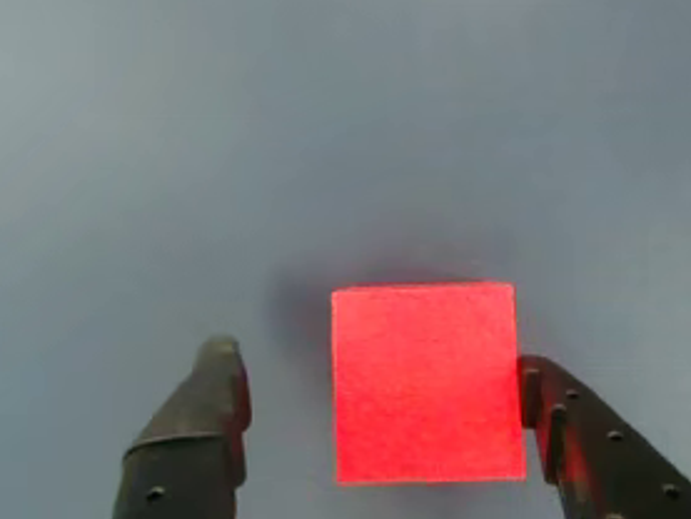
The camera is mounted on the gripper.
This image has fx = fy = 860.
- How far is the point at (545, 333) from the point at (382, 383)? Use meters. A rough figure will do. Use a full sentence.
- The point at (545, 333) and the point at (382, 383) are 0.05 meters apart.
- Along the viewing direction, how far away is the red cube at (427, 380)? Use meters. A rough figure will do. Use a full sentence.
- Relative to the camera, the red cube at (427, 380) sits at a depth of 0.15 meters.
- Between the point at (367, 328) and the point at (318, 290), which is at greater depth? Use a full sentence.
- Of the point at (367, 328) and the point at (318, 290), the one sitting further away is the point at (318, 290).
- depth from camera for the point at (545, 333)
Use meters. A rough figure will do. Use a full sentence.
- Judging by eye, the point at (545, 333) is 0.19 meters from the camera.
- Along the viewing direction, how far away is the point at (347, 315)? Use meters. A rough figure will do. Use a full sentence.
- The point at (347, 315) is at a depth of 0.16 meters.
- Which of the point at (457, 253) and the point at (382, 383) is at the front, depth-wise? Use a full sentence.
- When the point at (457, 253) and the point at (382, 383) are compared by distance to the camera, the closer is the point at (382, 383).
